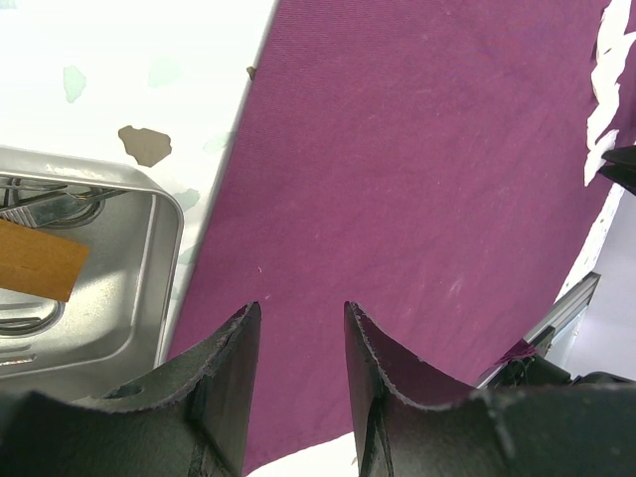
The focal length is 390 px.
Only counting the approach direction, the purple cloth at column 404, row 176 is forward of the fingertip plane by 0.118 m.
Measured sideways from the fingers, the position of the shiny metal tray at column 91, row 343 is 0.091 m left.
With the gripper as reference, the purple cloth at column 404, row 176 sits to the right.
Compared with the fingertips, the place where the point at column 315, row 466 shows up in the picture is lower.
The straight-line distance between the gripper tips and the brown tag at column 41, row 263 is 0.092 m.
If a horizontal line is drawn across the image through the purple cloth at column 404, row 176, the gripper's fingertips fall below it.
